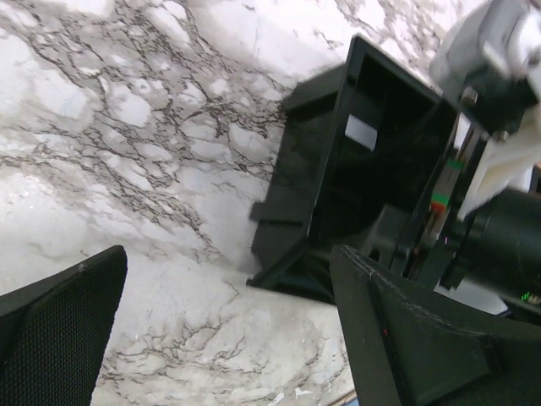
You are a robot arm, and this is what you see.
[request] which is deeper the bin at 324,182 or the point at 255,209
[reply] point at 255,209
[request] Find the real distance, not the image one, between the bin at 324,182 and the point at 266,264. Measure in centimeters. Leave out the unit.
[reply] 8
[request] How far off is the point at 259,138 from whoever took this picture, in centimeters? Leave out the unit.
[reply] 29
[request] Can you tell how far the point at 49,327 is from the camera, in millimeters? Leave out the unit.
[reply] 85
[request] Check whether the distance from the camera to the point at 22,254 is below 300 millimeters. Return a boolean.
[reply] True
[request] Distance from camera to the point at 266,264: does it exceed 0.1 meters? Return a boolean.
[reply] True
